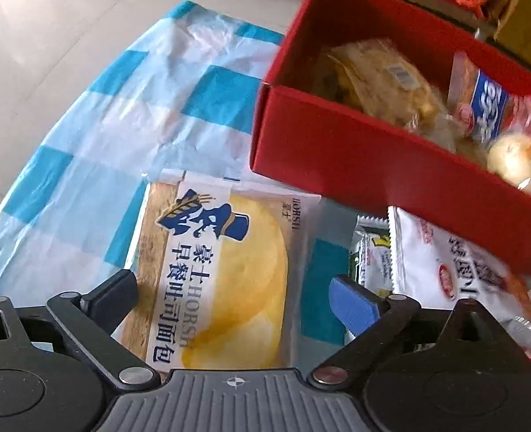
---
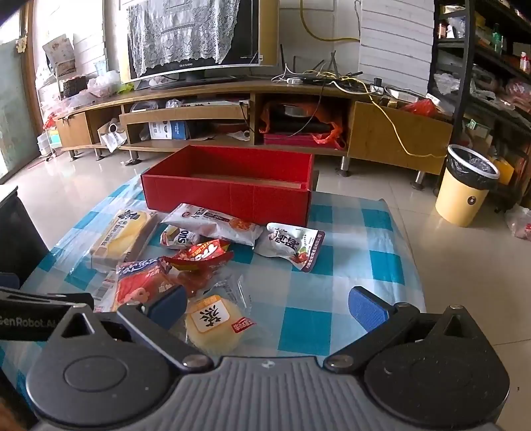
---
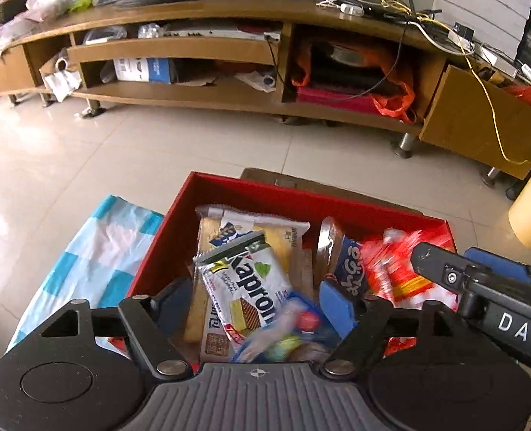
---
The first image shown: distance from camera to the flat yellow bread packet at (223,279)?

15.3 cm

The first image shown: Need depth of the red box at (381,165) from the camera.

15.9 cm

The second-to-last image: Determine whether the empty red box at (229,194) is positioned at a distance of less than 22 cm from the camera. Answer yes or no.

No

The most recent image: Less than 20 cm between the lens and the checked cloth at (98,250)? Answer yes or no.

No

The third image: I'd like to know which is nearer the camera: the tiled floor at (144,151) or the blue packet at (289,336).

The blue packet

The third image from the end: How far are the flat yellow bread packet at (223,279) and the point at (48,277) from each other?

10.5 cm

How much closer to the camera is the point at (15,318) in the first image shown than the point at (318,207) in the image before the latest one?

36.5 cm

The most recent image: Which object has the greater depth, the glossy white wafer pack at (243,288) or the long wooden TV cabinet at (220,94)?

The long wooden TV cabinet

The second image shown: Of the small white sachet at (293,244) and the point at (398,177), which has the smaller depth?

The small white sachet at (293,244)

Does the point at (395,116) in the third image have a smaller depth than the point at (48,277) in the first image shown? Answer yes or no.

No

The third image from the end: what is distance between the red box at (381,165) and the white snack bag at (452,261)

6.7 cm

